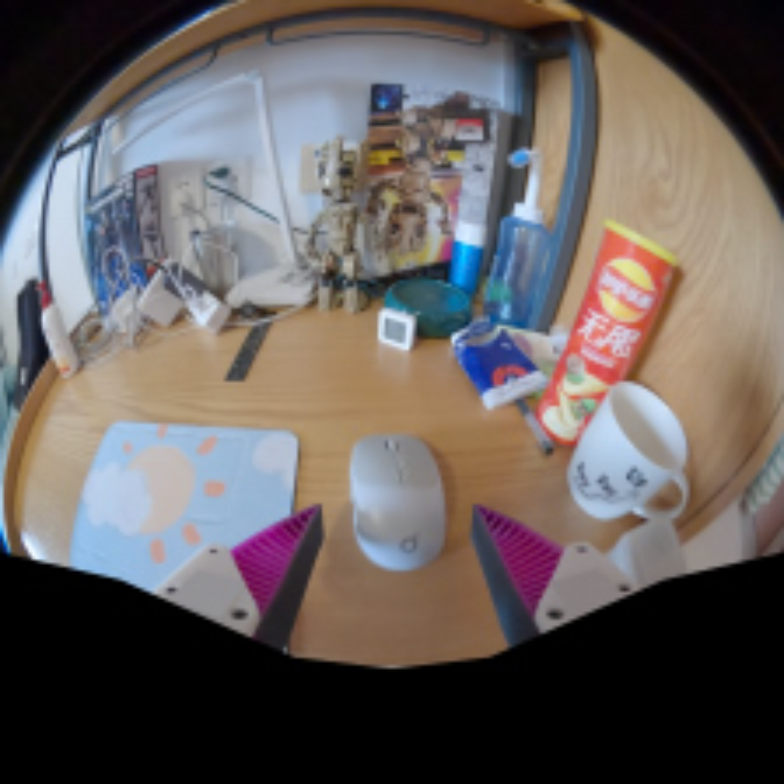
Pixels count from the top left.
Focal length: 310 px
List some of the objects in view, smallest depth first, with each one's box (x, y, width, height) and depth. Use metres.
red chip canister: [536, 220, 143, 224]; 0.151 m
white mug: [567, 382, 123, 136]; 0.161 m
white computer mouse: [350, 434, 94, 136]; 0.187 m
robot figurine: [304, 136, 56, 176]; 0.303 m
blue snack packet: [452, 318, 98, 92]; 0.330 m
blue pump bottle: [483, 147, 67, 182]; 0.344 m
small white digital clock: [378, 308, 38, 42]; 0.355 m
white power adapter: [164, 262, 67, 70]; 0.357 m
white power adapter: [140, 270, 42, 56]; 0.359 m
black ruler: [224, 322, 49, 60]; 0.377 m
teal glass bowl: [385, 280, 87, 56]; 0.401 m

